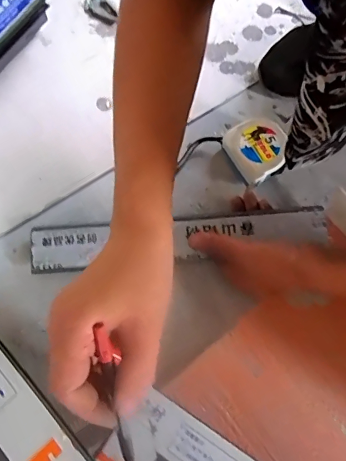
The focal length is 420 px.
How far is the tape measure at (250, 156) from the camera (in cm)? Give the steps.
Opposite edges: (241, 122), (274, 173)
True size ≈ 6.9 cm
Size in the image = √((274 − 241)² + (173 − 122)²) = 61 px
Distance = focal length × true size ÷ size in the image = 420 × 6.9 ÷ 61 = 47.5 cm
